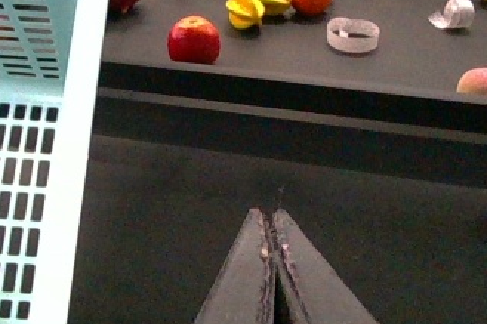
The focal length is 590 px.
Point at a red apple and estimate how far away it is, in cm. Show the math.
Position in the image: (193, 36)
Edge pixels: (168, 39), (219, 39)
Size in the image = 219 - 168 = 51 px
True size: about 8.9 cm
Distance = focal length * true size / size in the image = 590 * 8.9 / 51 = 103.0 cm
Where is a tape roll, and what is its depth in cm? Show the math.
Position in the image: (350, 36)
Edge pixels: (327, 36), (379, 36)
Size in the image = 379 - 327 = 52 px
True size: about 9.3 cm
Distance = focal length * true size / size in the image = 590 * 9.3 / 52 = 105.5 cm
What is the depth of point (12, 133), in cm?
51.8
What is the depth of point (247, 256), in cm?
8.4
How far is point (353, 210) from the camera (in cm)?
71.6
